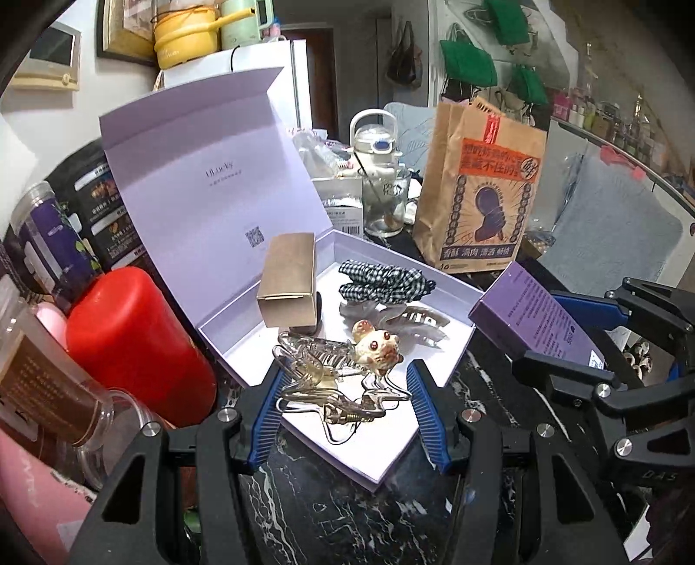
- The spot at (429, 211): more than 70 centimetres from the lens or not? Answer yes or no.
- No.
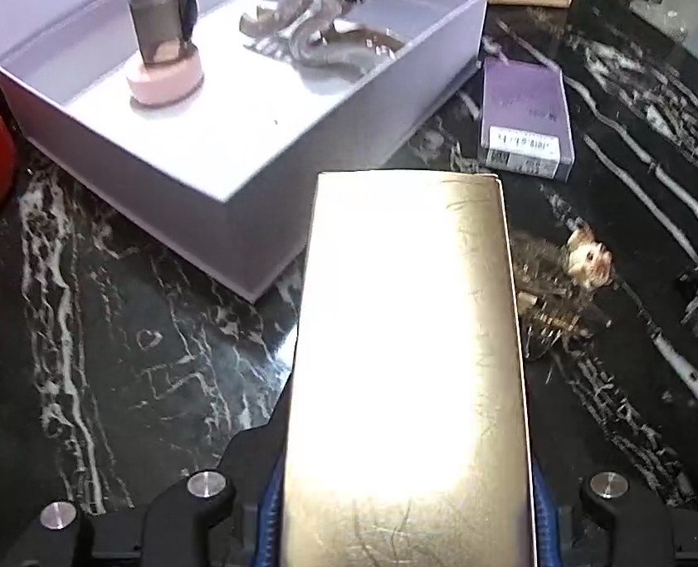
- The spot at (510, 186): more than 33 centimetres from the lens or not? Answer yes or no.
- No.
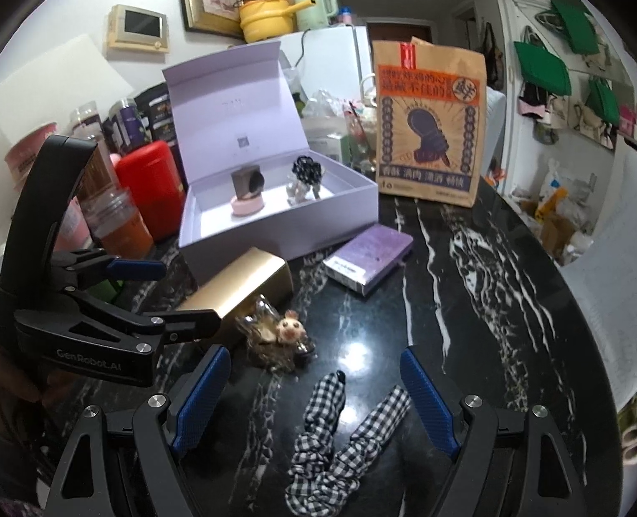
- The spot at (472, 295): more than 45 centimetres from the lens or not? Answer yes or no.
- No.
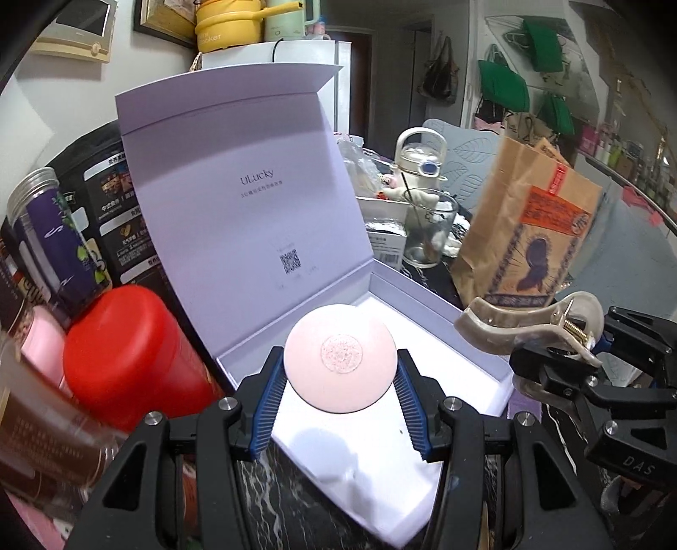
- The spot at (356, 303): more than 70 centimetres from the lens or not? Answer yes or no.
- No.
